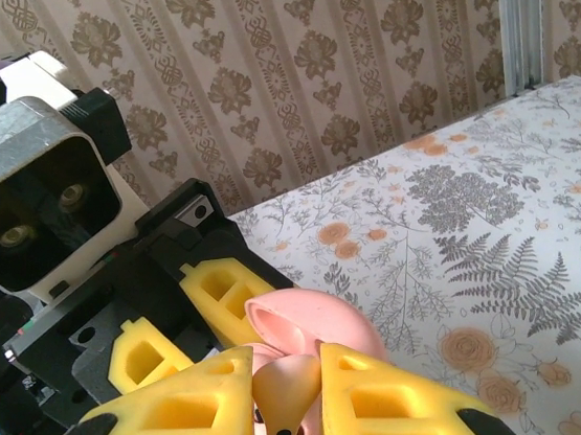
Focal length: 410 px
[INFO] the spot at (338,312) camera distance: 106 mm
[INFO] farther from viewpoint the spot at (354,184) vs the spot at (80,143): the spot at (354,184)
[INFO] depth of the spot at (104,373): 120 mm
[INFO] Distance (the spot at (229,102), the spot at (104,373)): 555 mm
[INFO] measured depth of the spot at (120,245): 158 mm
